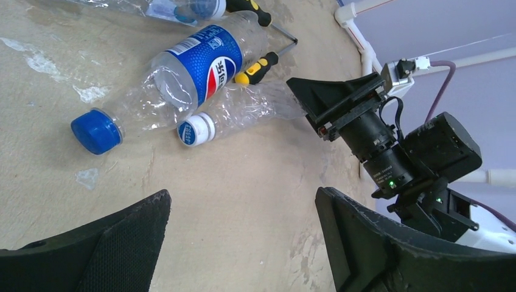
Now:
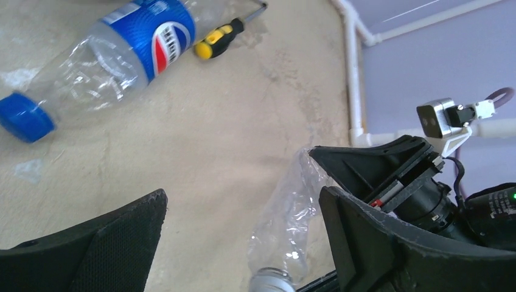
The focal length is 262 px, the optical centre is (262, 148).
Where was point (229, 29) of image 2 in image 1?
[265, 62]
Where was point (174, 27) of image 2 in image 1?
[226, 60]
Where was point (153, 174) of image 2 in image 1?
[186, 190]
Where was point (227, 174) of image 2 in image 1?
[249, 196]
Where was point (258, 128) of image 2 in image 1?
[280, 155]
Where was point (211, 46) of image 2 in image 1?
[249, 76]
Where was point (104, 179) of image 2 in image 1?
[145, 191]
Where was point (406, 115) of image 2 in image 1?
hidden
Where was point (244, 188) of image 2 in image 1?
[262, 211]
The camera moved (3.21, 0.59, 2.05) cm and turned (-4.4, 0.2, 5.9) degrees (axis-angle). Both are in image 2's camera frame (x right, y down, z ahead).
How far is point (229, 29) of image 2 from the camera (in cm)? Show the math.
Same point in image 1: (265, 62)
Lens distortion: small
Without the rotation = (265, 62) rotated by (4.4, -0.2, -5.9) degrees = (254, 39)
Disparity in x = 254 − 229 = 25 px
Pixels from centre = 254 − 262 = -8 px
Depth = (focal length × move right − pixels from centre × move ahead) / disparity = (262 × 3.21 − (-8) × 2.05) / 25 = (841.02 − (-16.4)) / 25 = 857.42 / 25 = 34.3 cm
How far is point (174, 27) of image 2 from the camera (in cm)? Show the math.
Same point in image 1: (226, 60)
Lens distortion: small
Without the rotation = (226, 60) rotated by (4.4, -0.2, -5.9) degrees = (214, 41)
Disparity in x = 214 − 174 = 40 px
Pixels from centre = 214 − 262 = -48 px
Depth = (focal length × move right − pixels from centre × move ahead) / disparity = (262 × 3.21 − (-48) × 2.05) / 40 = (841.02 − (-98.4)) / 40 = 939.42 / 40 = 23.5 cm
